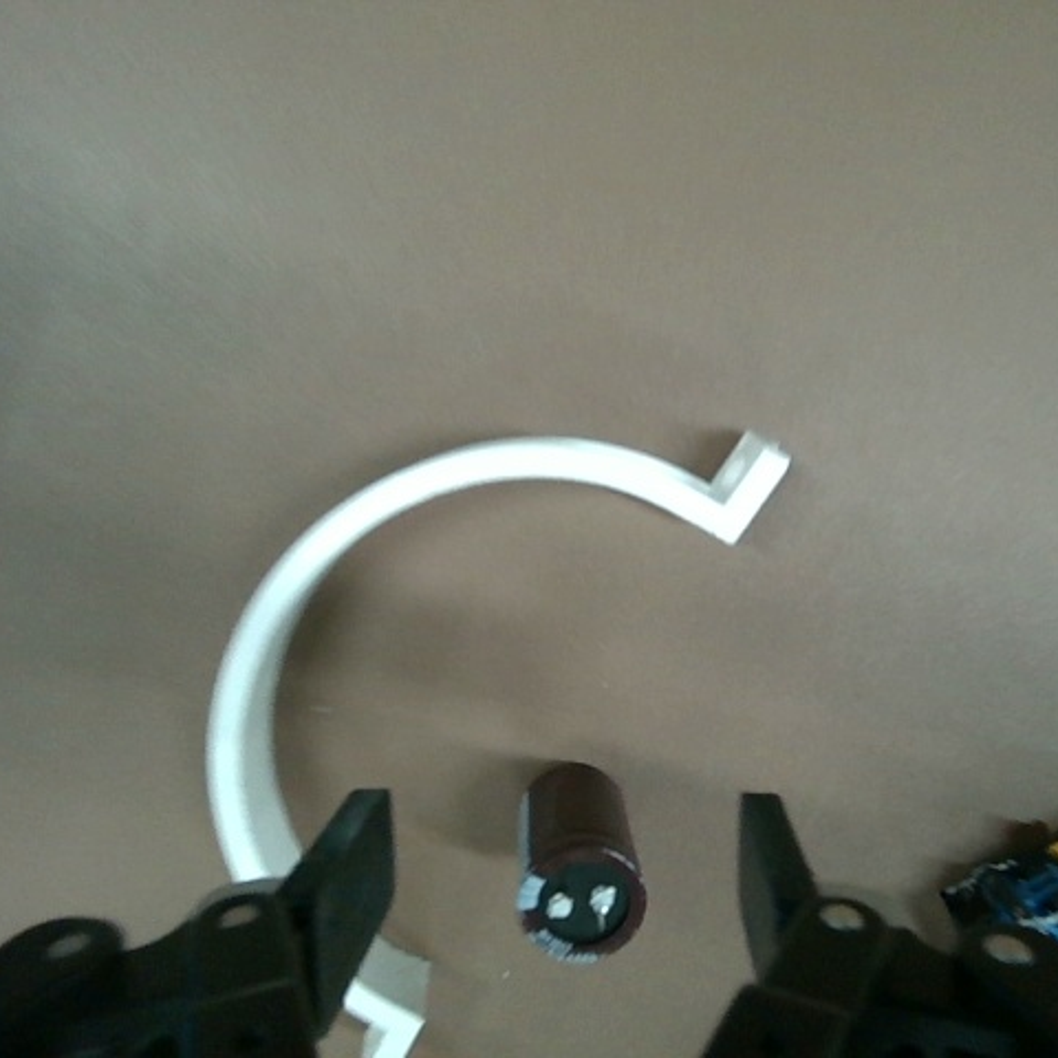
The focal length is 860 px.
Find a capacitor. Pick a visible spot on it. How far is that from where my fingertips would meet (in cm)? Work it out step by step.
Where the fingertips would meet: at (564, 861), depth ~ 16.4 cm
Capacitor: at (580, 860), depth ~ 19.3 cm
Forward = object depth - fingertip depth = 19.3 - 16.4 = 2.9 cm
Right of the fingertips ~ 0.2 cm
Down from the fingertips ~ 1.1 cm
Straight-line distance = sqrt(forward**2 + right**2 + down**2) = sqrt(2.9**2 + 0.2**2 + 1.1**2) = 3.1 cm
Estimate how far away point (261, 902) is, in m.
0.12
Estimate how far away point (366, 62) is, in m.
0.21
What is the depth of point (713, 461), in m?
0.23
